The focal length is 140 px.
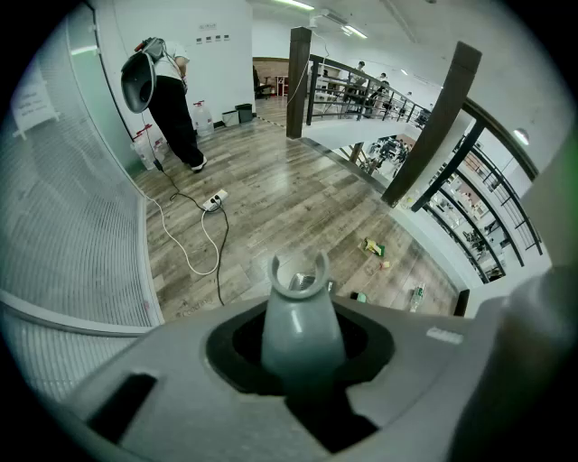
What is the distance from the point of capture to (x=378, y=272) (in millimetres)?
769

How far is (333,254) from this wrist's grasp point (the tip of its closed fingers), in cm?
76.5

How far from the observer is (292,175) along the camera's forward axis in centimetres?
121.4

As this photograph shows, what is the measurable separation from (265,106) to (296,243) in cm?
391.8

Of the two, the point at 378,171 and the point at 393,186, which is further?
the point at 378,171

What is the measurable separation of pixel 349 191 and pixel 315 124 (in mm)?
1453

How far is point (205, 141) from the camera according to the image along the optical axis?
1659mm

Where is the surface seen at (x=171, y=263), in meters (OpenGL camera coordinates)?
(-0.816, -0.240, -0.722)

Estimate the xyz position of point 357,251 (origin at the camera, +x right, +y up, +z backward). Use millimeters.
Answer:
(424, -151, -844)

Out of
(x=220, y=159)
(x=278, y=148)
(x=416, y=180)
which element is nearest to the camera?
(x=416, y=180)

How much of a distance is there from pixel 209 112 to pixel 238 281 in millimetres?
2571

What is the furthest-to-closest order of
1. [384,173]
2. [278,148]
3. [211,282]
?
[384,173] → [278,148] → [211,282]

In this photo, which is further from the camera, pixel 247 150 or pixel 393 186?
pixel 247 150

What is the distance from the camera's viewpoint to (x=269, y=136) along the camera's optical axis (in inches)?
66.59

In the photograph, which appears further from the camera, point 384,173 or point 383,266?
point 384,173

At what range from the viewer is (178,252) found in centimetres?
76.8

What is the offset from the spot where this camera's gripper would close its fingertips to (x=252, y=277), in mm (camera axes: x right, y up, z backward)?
(-236, -224, -618)

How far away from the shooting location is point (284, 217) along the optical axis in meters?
0.956

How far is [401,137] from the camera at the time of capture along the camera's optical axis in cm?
510.1

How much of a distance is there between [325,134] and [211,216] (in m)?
2.088

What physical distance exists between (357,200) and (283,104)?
151.91 inches

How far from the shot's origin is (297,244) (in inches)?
33.46

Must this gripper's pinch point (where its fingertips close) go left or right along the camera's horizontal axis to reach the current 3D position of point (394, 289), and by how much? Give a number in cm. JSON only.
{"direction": "right", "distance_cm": 63.9}

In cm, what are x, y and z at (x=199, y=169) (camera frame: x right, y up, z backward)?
(-99.8, 63.3, -122.1)

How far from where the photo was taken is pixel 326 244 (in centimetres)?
85.9

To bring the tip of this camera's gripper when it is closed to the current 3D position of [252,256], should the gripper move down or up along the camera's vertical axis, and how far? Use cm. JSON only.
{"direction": "down", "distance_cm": 11.8}

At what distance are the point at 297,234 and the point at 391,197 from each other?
0.897 meters
